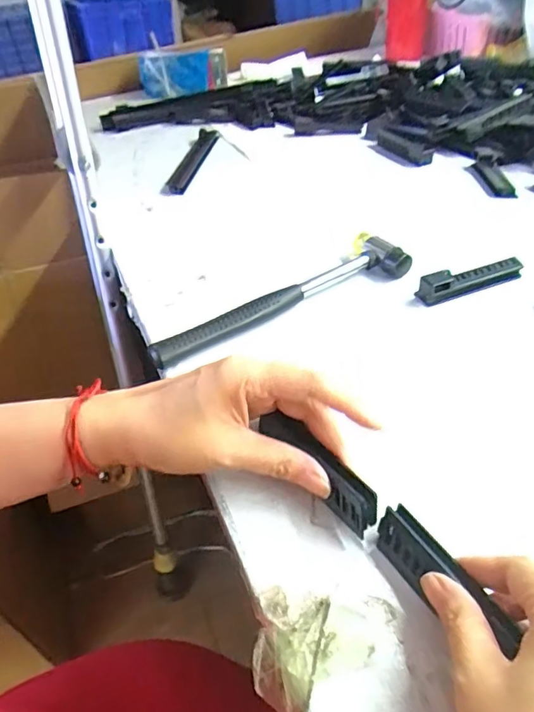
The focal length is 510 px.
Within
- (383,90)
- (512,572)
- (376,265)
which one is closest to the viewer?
(512,572)

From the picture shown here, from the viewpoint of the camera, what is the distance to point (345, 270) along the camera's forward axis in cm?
45.2

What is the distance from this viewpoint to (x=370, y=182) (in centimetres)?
72.2

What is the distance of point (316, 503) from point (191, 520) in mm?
911

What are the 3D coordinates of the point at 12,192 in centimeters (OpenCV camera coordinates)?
(-29.7, -19.1, 59.3)

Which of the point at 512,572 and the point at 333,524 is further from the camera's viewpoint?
the point at 333,524

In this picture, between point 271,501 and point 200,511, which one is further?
point 200,511

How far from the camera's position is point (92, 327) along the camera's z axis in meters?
0.76

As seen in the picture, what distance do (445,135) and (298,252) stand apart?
25.9 centimetres

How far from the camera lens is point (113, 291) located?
0.57m

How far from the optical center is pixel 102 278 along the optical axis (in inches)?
21.81

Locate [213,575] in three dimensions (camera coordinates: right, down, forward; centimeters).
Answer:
(-10.6, 43.6, 100.6)

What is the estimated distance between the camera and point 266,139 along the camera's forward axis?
802 millimetres

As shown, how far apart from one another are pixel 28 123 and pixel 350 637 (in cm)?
94.1

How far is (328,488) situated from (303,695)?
95 millimetres

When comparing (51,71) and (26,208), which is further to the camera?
(51,71)

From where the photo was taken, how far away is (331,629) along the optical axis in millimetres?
237

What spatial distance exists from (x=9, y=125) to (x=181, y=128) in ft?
0.99

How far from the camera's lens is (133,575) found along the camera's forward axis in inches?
40.53

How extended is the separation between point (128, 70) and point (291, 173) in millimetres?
497

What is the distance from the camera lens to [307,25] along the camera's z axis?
1062mm

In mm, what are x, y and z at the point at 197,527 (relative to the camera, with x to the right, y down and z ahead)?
(-154, 382, 1130)

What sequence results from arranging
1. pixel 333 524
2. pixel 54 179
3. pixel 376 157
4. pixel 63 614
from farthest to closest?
pixel 63 614
pixel 376 157
pixel 54 179
pixel 333 524
